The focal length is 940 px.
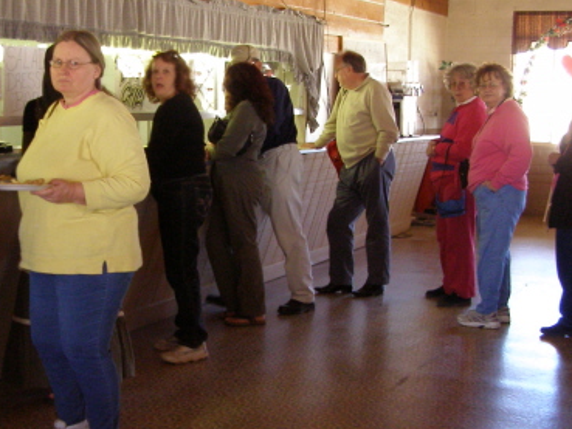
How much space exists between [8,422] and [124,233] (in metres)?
1.24

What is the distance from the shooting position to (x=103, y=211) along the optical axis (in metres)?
3.23

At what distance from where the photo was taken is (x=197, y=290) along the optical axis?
4.86 meters

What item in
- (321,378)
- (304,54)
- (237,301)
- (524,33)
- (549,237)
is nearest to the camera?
(321,378)

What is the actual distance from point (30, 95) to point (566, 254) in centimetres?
332

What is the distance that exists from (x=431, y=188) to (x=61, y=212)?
3.79 metres

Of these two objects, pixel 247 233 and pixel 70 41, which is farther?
pixel 247 233

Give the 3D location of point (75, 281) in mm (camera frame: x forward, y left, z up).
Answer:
(3220, 729, -230)

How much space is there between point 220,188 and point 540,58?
29.3ft

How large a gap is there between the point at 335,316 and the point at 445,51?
27.6 feet

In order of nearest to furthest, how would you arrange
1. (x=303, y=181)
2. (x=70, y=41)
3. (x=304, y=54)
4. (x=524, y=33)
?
1. (x=70, y=41)
2. (x=303, y=181)
3. (x=304, y=54)
4. (x=524, y=33)

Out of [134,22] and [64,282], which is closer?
[64,282]

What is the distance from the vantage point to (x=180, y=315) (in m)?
4.89

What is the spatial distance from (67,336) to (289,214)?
2.91 m

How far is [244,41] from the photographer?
7555 mm

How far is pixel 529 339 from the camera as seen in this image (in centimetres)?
560

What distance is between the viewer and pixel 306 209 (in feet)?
24.8

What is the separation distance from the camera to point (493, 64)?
19.0 ft

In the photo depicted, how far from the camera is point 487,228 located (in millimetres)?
5685

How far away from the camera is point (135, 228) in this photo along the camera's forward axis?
3.37 metres

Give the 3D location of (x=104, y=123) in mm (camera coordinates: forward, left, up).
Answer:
(3198, 618, 312)

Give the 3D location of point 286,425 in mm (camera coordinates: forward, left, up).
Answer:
(4033, 0, -908)

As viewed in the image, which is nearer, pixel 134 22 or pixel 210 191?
pixel 210 191
